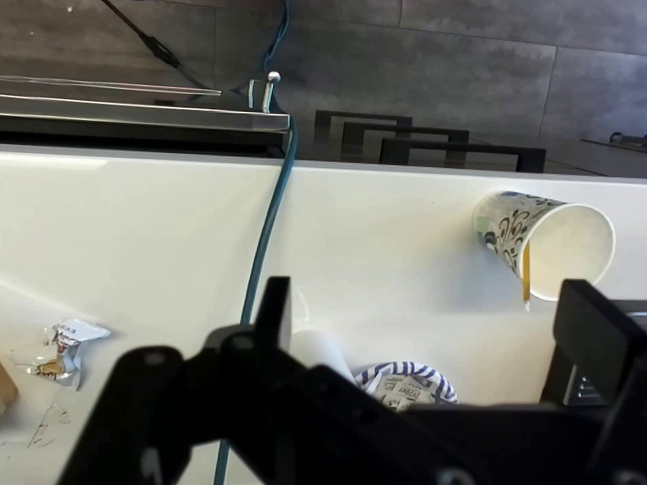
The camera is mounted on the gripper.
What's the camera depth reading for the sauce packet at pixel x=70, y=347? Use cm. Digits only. 45.0
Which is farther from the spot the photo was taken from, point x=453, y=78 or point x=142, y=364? point x=453, y=78
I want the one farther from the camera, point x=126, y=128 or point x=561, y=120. point x=561, y=120
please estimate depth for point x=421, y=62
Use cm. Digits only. 128.5
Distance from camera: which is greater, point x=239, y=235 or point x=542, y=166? point x=542, y=166
